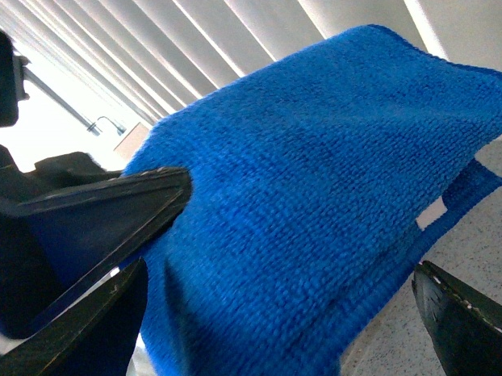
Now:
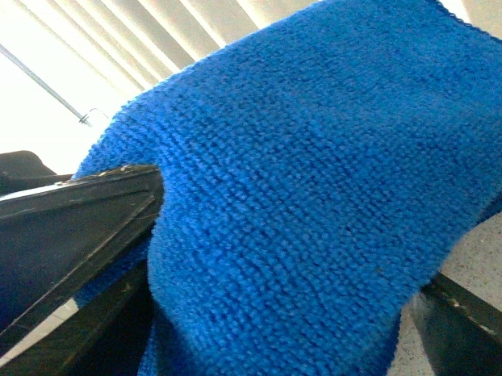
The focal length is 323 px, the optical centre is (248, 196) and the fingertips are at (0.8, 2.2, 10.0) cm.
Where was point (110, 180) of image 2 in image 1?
[150, 178]
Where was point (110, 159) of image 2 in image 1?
[151, 162]
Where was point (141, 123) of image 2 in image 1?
[176, 136]
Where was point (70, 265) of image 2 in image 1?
[120, 240]
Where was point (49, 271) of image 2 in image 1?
[103, 244]
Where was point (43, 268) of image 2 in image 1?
[98, 242]
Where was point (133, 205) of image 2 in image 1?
[166, 197]
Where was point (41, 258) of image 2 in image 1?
[97, 235]
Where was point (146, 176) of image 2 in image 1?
[177, 175]
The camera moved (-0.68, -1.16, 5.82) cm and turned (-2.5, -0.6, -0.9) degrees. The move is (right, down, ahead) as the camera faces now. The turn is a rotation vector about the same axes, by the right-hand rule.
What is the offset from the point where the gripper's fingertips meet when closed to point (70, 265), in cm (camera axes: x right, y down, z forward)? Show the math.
Same point in image 1: (120, 240)
Lens distortion: small
Corrected for the turn = (120, 240) rotated by (2.5, 0.6, 0.9) degrees = (124, 224)
Disparity in x = 124 − 70 = 54 px
Pixels from centre = 124 − 248 = -124 px
Depth = (focal length × move right − pixels from centre × move ahead) / disparity = (323 × (-0.68) − (-124) × 5.82) / 54 = (-219.64 − (-721.68)) / 54 = 502.04 / 54 = 9.3 cm
Right of the camera = (x − centre x) × depth / focal length = (70 − 248) × 9.3 / 323 = -5.1 cm
Down from the camera = (y − centre y) × depth / focal length = (265 − 196) × 9.3 / 323 = 2.0 cm
From the fingertips = (right, down, depth) − fingertips = (-5.1, 2.0, 9.3) − (0.8, 2.2, 10.0) = (-5.9, -0.2, -0.7) cm
Between the fingers? no
